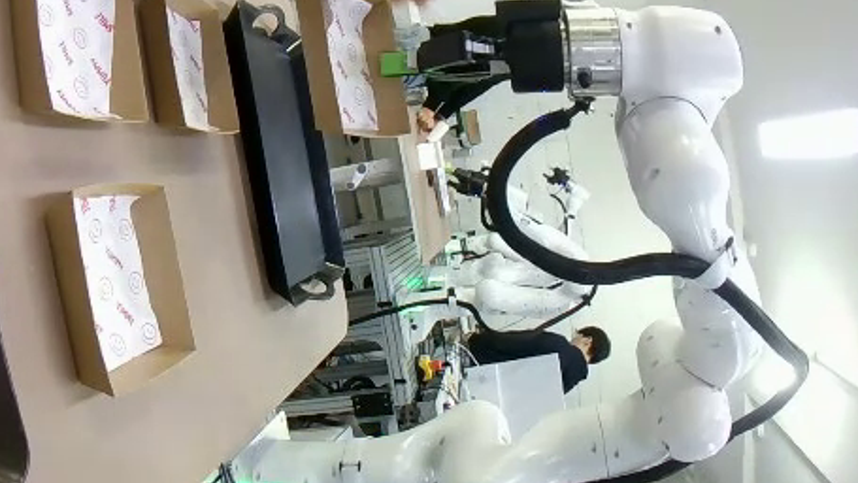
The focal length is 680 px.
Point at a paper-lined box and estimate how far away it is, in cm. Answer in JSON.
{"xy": [110, 231], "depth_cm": 51.0}
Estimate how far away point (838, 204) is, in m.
2.370
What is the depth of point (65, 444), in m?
0.424
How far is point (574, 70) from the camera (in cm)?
57.1
